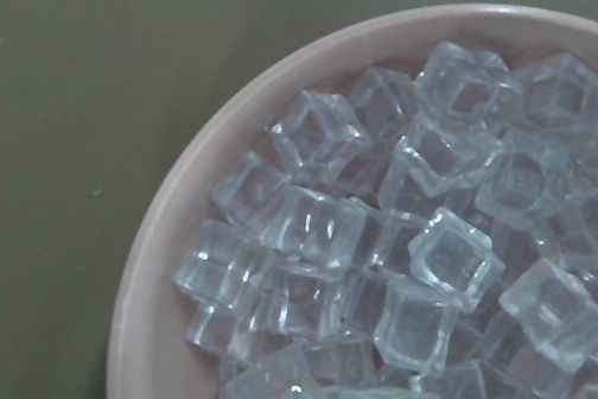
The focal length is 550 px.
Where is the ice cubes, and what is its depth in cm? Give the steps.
Position in the image: (437, 253)
Opposite edges: (417, 234), (490, 283)
Span in the image = sqrt((490 - 417)**2 + (283 - 234)**2) = 88 px
True span ~ 2.7 cm
Distance from the camera = focal length * true span / span in the image = 550 * 2.7 / 88 = 16.9 cm
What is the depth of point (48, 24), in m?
0.261
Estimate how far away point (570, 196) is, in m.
0.169
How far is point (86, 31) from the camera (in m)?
0.260
